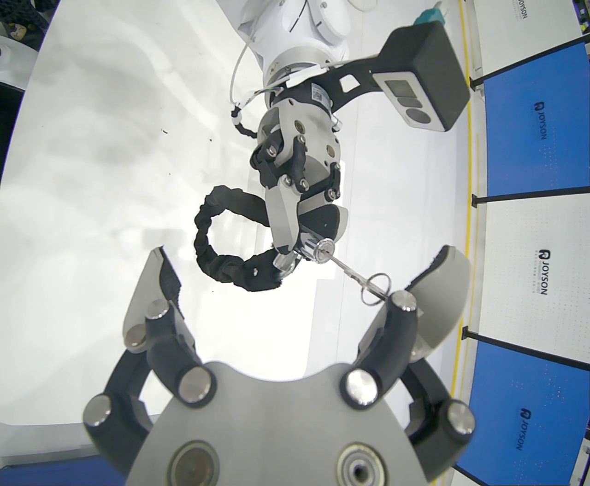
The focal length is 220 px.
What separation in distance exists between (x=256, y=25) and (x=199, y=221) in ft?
0.73

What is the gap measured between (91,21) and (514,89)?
121.26 inches

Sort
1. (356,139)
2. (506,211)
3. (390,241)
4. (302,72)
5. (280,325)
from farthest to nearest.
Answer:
1. (506,211)
2. (390,241)
3. (356,139)
4. (280,325)
5. (302,72)

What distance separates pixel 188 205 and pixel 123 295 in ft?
0.63

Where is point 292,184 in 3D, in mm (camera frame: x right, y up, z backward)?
(2, 37, -168)

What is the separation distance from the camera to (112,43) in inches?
13.57

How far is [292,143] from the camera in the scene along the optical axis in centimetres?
16.9

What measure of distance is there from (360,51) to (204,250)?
1898 millimetres

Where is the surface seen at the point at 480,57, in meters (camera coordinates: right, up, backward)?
(2.014, 1.842, -2.053)

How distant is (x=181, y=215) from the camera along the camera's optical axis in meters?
0.41

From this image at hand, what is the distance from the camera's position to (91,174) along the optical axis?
0.34 metres

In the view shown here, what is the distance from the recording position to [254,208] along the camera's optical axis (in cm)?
20.5

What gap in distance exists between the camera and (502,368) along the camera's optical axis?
200.7 centimetres

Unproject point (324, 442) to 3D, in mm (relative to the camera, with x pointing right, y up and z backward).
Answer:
(8, -49, -48)

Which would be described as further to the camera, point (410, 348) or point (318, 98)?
point (318, 98)

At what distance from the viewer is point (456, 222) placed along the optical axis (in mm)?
2159

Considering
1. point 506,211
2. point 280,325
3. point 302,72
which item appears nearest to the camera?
point 302,72

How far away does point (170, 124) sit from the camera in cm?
39.7

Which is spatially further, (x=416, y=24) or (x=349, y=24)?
(x=349, y=24)

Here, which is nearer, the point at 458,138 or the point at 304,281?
the point at 304,281

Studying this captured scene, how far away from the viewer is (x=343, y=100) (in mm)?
214

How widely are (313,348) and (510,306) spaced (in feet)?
7.27

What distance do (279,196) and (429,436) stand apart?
0.14 metres
